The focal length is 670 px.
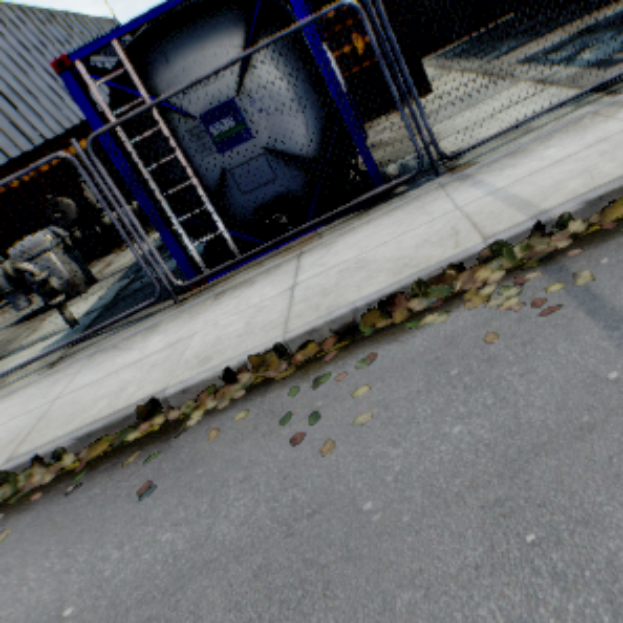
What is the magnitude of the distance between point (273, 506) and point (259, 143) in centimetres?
596

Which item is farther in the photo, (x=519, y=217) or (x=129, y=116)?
(x=129, y=116)

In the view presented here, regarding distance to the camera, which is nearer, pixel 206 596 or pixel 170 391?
pixel 206 596

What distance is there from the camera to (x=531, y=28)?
20291 mm

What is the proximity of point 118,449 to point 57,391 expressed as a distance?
2437mm

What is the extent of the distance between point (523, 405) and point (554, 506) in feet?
2.85

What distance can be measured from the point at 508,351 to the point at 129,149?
631cm

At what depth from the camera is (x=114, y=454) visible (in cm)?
591

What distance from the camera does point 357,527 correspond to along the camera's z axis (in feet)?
10.7

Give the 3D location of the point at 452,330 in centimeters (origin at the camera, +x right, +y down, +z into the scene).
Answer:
(104, 15, 480)

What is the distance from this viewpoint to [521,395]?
3583mm

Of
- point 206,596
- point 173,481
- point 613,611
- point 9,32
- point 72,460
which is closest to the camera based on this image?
point 613,611

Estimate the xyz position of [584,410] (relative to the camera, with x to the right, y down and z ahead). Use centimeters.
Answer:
(137, 50, 318)

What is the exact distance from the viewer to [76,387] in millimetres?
7796

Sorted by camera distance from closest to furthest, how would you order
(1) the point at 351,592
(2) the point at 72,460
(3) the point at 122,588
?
(1) the point at 351,592, (3) the point at 122,588, (2) the point at 72,460

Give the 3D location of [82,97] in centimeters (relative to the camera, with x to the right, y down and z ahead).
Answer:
(-262, -244, 882)

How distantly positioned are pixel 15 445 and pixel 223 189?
3826 millimetres

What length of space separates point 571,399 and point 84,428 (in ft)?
14.7

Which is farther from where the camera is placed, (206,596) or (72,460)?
(72,460)

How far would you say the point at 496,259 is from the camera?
214 inches

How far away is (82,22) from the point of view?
52368 millimetres

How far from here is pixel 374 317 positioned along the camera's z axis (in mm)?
5632

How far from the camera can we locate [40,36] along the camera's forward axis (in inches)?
1691
